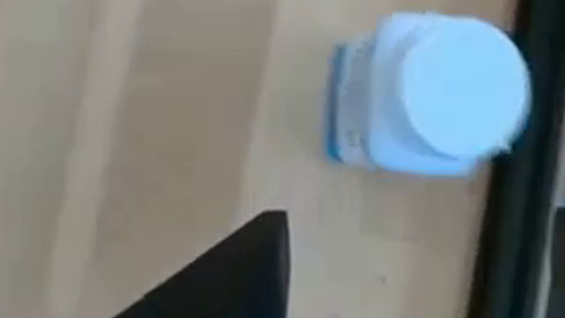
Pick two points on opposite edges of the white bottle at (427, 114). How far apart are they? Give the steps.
True size ≈ 4.8 cm
Endpoints: (422, 174), (437, 12)
Size in the image = √((437 − 422)² + (174 − 12)²) = 163 px
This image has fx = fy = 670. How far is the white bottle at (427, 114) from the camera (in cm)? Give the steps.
Distance from the camera = focal length × true size ÷ size in the image = 670 × 4.8 ÷ 163 = 19.7 cm
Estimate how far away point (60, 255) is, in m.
0.228
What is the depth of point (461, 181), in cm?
27.4
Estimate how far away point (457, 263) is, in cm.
27.2
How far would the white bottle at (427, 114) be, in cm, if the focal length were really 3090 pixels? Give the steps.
Distance from the camera = focal length × true size ÷ size in the image = 3090 × 4.8 ÷ 163 = 91.0 cm
